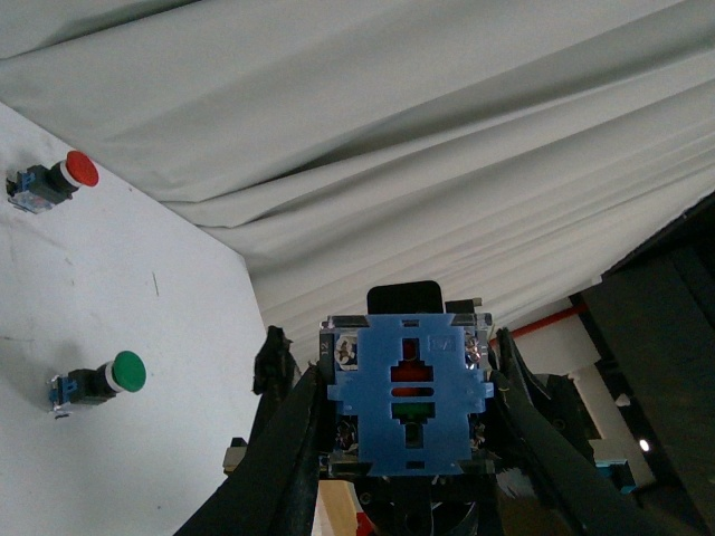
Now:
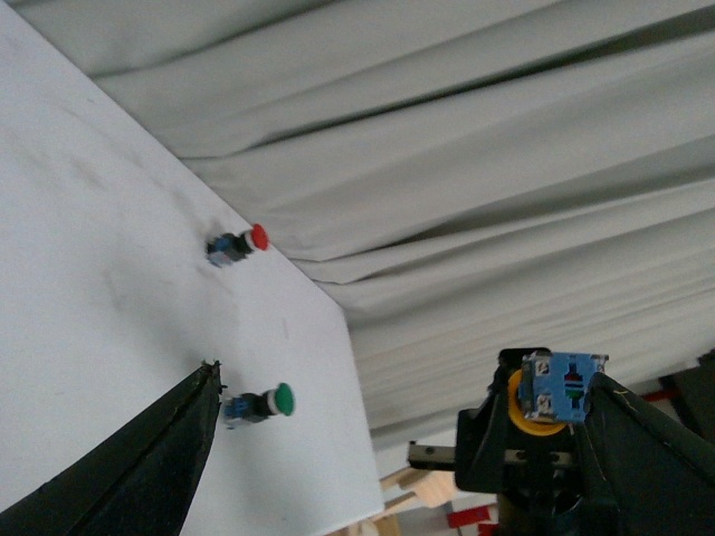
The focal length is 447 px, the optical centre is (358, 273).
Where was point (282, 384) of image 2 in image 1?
[123, 353]
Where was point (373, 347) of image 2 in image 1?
[281, 295]
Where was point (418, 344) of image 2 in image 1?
[330, 287]
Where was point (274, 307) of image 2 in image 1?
[135, 259]
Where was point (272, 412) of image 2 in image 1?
[114, 390]
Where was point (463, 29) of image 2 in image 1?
out of view
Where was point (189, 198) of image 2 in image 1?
out of view
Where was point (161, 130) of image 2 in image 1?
out of view
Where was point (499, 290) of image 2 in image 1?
[410, 222]
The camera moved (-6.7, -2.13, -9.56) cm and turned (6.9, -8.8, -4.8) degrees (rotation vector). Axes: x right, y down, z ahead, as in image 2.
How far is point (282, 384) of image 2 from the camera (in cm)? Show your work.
Same point in image 1: (123, 353)
Lens distortion: small
Corrected for the turn = (123, 353) rotated by (-6.9, 8.8, 4.8) degrees = (192, 386)
Shift in x = 192 - 282 = -90 px
Pixels from centre = 192 - 358 = -166 px
Depth = (focal length * move right - pixels from centre * move ahead) / shift = (447 * (-6.7) - (-166) * (-9.56)) / (-90) = (-2994.9 - 1586.96) / (-90) = -4581.86 / (-90) = 50.9 cm
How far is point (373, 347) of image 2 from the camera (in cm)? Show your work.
Same point in image 1: (281, 295)
Lens distortion: small
Corrected for the turn = (281, 295) rotated by (-6.9, 8.8, 4.8) degrees = (346, 345)
Shift in x = 346 - 373 = -27 px
Pixels from centre = 346 - 358 = -12 px
Depth = (focal length * move right - pixels from centre * move ahead) / shift = (447 * (-6.7) - (-12) * (-9.56)) / (-27) = (-2994.9 - 114.72) / (-27) = -3109.62 / (-27) = 115.2 cm
